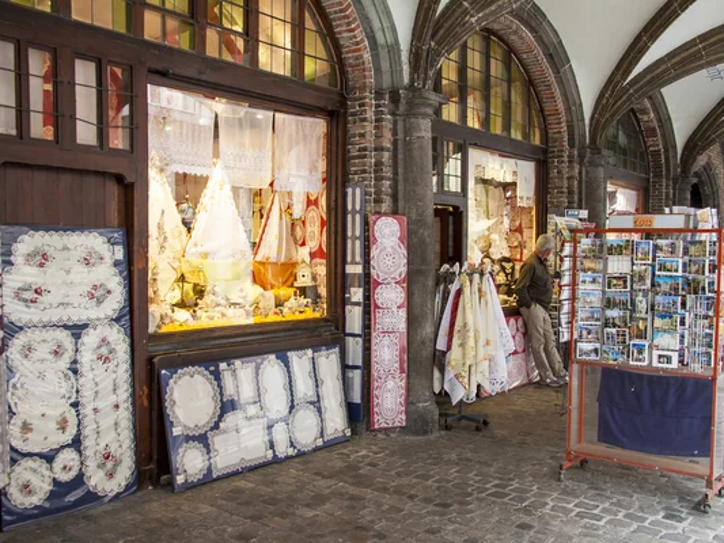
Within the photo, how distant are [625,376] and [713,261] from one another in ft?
3.78

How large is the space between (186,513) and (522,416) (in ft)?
13.4

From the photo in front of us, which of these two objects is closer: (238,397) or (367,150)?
(238,397)

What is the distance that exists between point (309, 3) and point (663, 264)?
4.00 m

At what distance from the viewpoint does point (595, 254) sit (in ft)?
18.3

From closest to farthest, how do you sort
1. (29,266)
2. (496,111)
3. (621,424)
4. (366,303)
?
(29,266) < (621,424) < (366,303) < (496,111)

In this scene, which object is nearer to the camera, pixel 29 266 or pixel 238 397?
pixel 29 266

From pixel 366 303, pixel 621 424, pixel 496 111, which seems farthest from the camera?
pixel 496 111

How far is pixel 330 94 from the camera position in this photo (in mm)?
6907

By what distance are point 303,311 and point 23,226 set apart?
114 inches

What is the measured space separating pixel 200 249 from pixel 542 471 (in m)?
3.47

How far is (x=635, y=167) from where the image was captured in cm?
1346

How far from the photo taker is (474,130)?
29.3 ft

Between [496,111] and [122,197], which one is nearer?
[122,197]

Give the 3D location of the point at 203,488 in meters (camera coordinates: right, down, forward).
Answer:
(-1.21, 1.65, 5.39)

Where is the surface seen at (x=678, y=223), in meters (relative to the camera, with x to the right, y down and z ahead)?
(2.39, -0.36, 5.35)

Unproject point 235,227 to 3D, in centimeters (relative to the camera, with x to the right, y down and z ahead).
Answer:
(-116, -41, 652)

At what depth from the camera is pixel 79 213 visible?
5018 millimetres

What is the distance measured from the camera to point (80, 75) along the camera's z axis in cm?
499

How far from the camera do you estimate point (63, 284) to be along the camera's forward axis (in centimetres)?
485

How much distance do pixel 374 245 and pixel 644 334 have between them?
256cm

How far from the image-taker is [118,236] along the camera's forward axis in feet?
17.0

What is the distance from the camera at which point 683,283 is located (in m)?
5.20
